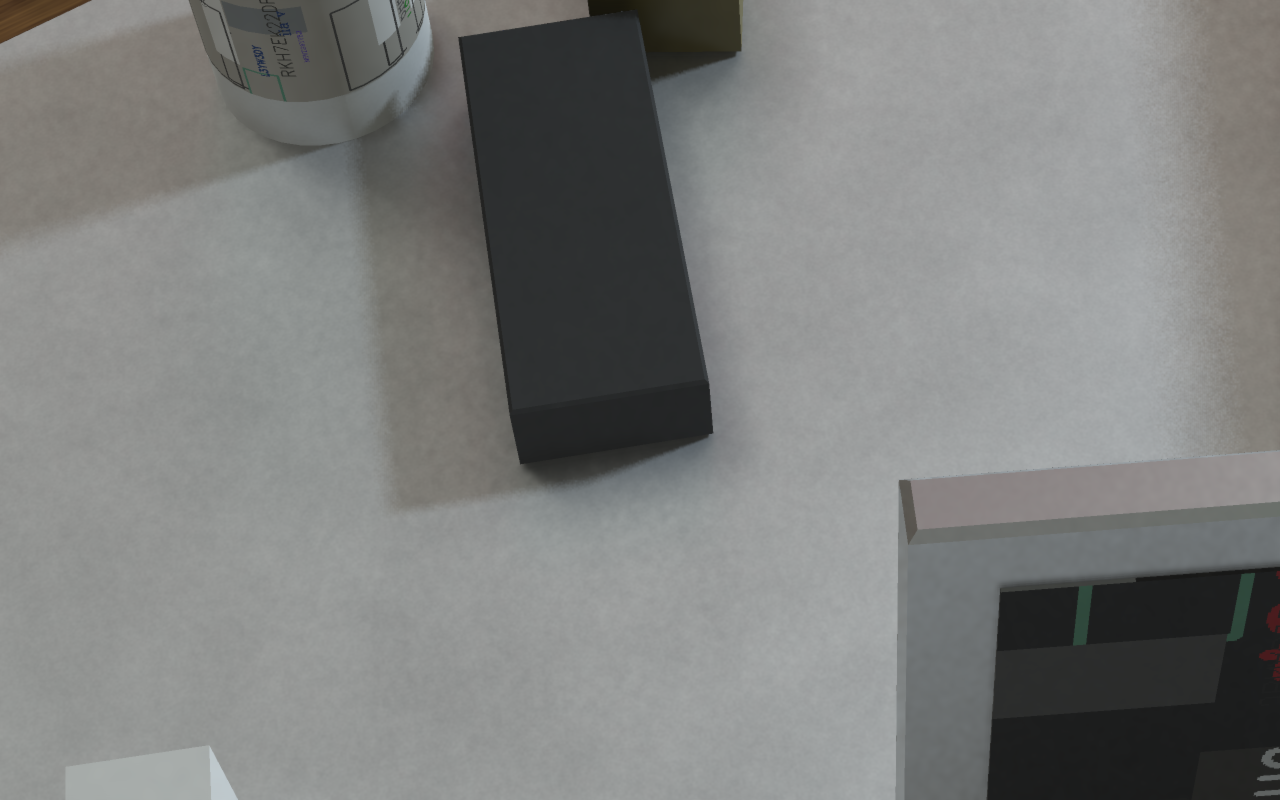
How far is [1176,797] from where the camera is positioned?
26.1 cm

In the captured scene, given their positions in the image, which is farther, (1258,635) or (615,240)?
(615,240)

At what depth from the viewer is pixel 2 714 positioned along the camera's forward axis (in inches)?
17.94

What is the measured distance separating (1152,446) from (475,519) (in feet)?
0.441

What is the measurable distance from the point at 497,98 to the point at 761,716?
0.480 feet

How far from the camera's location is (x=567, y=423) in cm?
46.7

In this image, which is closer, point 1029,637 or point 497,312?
point 1029,637

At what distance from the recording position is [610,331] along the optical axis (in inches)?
18.50

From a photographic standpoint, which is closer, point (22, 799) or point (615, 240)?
point (22, 799)

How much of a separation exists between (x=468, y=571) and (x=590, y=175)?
0.087m

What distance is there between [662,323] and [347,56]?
0.095 m

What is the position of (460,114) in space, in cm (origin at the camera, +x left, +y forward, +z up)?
(4.0, 52.8, 6.3)

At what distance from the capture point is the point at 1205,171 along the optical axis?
50.6 cm

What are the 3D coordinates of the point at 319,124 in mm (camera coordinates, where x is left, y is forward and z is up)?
(70, 520, 60)

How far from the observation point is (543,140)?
0.497 meters

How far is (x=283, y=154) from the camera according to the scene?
1.724 feet

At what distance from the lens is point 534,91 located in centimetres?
50.5

